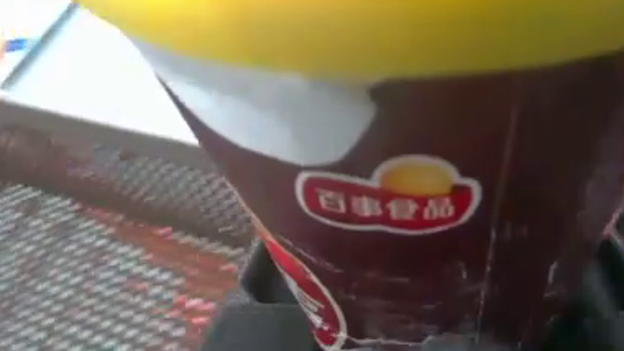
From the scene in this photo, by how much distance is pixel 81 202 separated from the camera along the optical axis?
439 mm

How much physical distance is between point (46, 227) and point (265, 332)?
40.6 centimetres

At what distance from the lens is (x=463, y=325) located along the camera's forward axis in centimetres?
6.6

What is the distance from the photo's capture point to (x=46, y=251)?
0.425 m

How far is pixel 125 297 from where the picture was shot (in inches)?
15.55

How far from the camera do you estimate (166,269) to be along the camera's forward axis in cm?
40.0

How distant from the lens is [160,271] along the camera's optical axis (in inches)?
15.75

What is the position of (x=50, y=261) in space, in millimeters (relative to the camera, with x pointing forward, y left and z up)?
(420, 190, -63)

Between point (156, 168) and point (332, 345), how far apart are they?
32.6cm

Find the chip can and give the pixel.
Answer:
(449, 184)

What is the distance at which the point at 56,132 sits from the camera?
0.401 m

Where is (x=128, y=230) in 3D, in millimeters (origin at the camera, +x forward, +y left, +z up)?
(421, 135, -41)

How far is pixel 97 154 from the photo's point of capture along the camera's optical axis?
0.398 metres

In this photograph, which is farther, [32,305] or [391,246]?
[32,305]

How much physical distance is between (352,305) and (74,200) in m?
0.422

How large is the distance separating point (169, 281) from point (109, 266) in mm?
49

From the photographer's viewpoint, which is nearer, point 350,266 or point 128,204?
point 350,266
